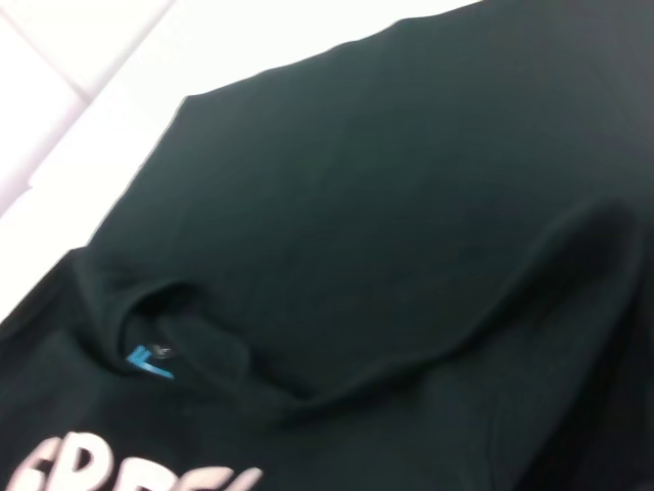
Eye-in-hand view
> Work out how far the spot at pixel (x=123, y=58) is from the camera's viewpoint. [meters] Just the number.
0.977
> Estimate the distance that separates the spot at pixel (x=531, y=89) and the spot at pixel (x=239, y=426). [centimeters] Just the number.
26.5
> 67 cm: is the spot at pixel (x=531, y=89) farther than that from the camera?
no
